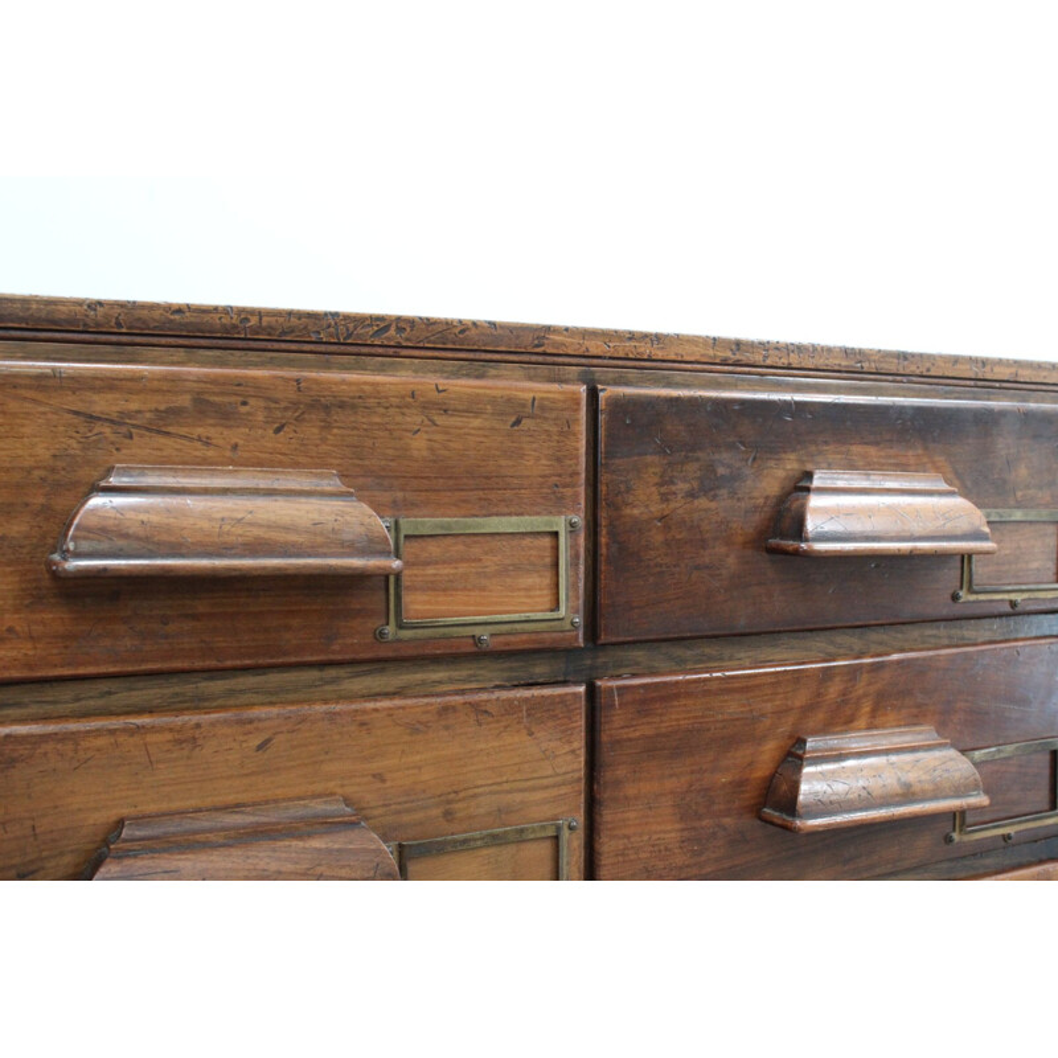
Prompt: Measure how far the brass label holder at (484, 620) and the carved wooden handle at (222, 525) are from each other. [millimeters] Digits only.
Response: 101

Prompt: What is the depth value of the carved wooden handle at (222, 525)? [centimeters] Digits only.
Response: 47.2

